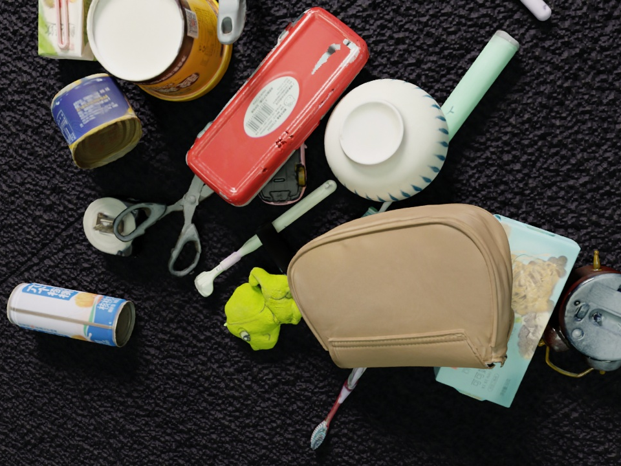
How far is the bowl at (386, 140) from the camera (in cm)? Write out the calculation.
Endpoints: (323, 139), (449, 139)
Physical span ~ 11.7 cm
Span in the image = 449 - 323 = 126 px
Focal length ~ 590 px
Distance = focal length * physical span / span in the image = 590 * 11.7 / 126 = 54.8 cm
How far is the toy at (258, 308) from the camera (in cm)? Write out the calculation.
Endpoints: (285, 275), (234, 335)
Physical span ~ 8.5 cm
Span in the image = sqrt((285 - 234)**2 + (335 - 275)**2) = 79 px
Distance = focal length * physical span / span in the image = 590 * 8.5 / 79 = 63.5 cm
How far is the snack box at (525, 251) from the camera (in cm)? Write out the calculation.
Endpoints: (541, 228), (473, 398)
Physical span ~ 17.8 cm
Span in the image = sqrt((541 - 473)**2 + (398 - 228)**2) = 183 px
Distance = focal length * physical span / span in the image = 590 * 17.8 / 183 = 57.4 cm
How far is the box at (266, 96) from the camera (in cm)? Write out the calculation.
Endpoints: (344, 25), (210, 189)
Physical span ~ 20.5 cm
Span in the image = sqrt((344 - 210)**2 + (189 - 25)**2) = 212 px
Distance = focal length * physical span / span in the image = 590 * 20.5 / 212 = 57.1 cm
